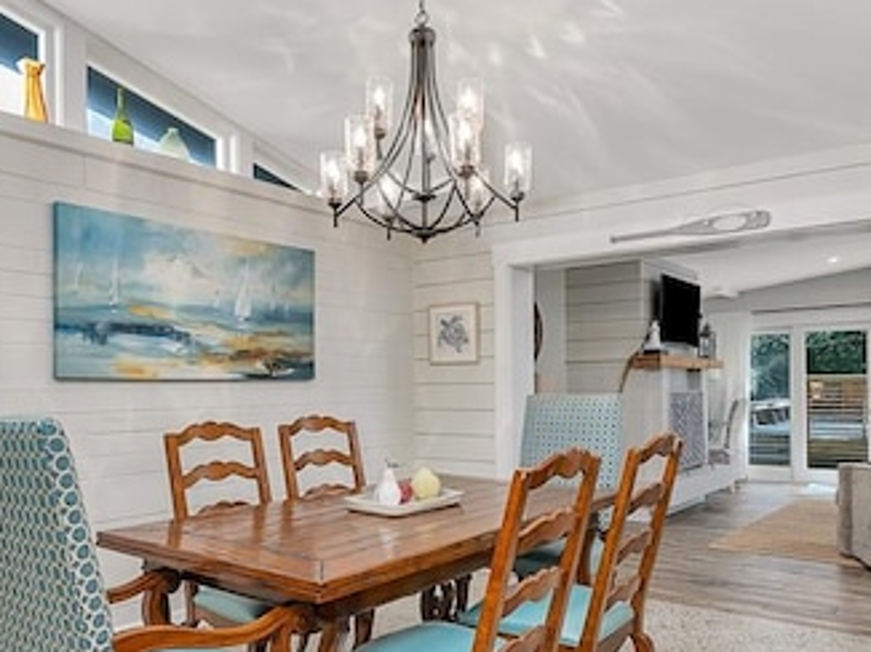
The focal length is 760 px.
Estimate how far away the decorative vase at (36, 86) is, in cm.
319.1
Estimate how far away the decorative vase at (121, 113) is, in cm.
349.2
